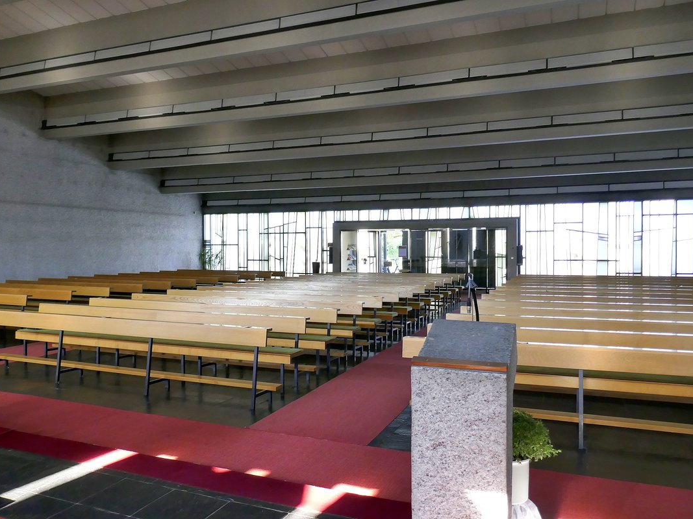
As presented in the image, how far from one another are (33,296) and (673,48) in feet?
32.2

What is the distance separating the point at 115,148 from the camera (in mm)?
15058

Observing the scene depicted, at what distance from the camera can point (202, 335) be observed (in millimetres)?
4520

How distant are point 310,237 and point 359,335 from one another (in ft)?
40.1

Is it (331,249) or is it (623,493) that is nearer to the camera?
(623,493)

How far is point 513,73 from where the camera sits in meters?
7.66

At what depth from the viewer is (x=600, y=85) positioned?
9.19 m

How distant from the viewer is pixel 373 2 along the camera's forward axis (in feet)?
20.5

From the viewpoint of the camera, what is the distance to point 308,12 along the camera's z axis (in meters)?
6.61

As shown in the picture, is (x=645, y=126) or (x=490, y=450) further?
(x=645, y=126)

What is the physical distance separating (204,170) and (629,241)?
13.3m

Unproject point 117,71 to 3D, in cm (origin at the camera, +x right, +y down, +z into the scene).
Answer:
(-346, -286, 807)

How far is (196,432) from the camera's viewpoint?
3713mm

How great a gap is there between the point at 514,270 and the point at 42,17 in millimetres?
14280

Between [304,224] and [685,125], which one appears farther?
[304,224]

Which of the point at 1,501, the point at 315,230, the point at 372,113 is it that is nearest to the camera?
the point at 1,501

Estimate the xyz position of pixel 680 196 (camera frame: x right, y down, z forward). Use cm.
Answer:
(973, -184, 1572)

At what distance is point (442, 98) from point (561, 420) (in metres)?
5.77

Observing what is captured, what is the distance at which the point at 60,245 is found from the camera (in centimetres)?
1355

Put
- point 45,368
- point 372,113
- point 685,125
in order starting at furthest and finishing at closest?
point 372,113 → point 685,125 → point 45,368

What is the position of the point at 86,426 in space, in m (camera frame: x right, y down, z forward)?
(-1.86, 1.20, 3.81)

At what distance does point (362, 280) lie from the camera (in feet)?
37.7

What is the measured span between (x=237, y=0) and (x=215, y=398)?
5.18 metres
